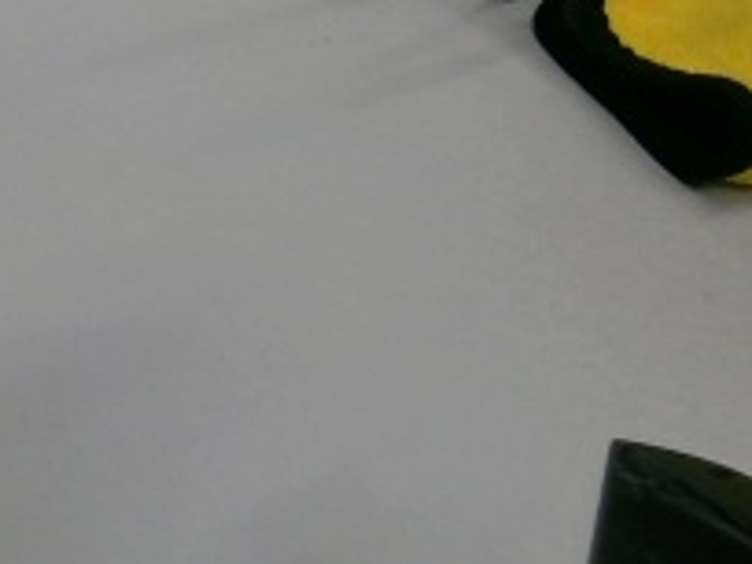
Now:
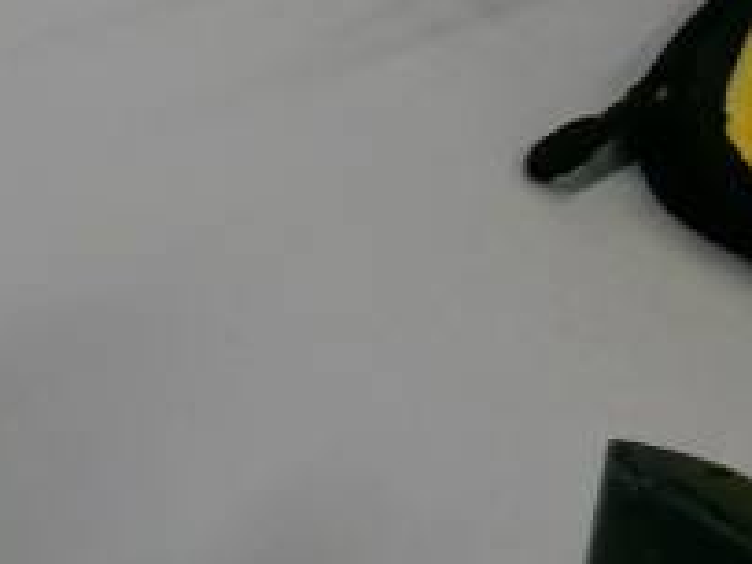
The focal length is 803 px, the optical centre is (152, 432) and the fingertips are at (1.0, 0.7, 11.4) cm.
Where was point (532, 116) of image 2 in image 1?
[570, 143]
